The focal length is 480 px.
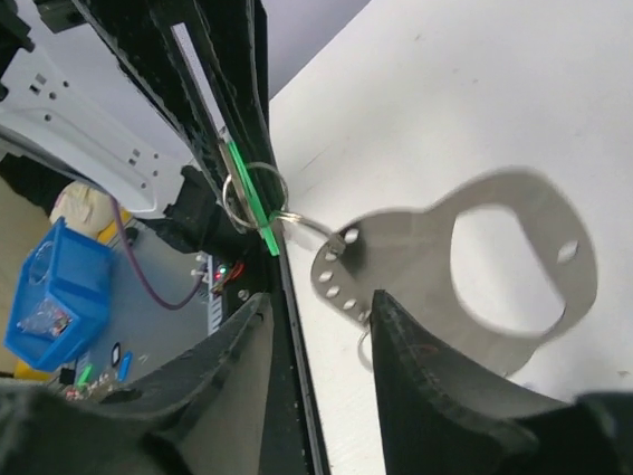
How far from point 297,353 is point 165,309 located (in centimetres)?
30.7

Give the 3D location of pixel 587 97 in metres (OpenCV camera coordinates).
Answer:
(0.215, -0.111, 0.377)

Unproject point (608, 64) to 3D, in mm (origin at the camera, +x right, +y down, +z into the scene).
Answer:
(232, -137, 377)

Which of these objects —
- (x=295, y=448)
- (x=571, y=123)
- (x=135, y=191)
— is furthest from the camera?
(x=135, y=191)

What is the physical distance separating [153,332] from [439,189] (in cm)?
48.1

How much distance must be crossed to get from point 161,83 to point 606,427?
125 mm

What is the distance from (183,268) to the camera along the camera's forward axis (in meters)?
0.730

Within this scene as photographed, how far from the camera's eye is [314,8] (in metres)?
0.718

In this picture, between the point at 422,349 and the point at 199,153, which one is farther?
the point at 199,153

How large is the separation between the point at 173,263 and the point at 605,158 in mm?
613

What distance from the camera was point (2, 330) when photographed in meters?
2.545

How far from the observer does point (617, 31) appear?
383 mm

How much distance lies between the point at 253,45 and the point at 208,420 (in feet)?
0.337

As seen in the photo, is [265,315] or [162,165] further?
[162,165]

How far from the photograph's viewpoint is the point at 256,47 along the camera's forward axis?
0.448 feet

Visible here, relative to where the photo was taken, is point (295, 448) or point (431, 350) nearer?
point (431, 350)

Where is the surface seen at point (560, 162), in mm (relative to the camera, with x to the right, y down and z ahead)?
(190, -58, 369)

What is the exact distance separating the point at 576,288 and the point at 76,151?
44.7cm

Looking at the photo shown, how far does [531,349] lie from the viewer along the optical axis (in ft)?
1.064

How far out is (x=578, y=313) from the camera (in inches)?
12.32

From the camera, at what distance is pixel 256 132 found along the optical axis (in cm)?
14.1

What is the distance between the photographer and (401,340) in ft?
0.333

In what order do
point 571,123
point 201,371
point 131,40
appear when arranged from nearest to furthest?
point 201,371 → point 131,40 → point 571,123
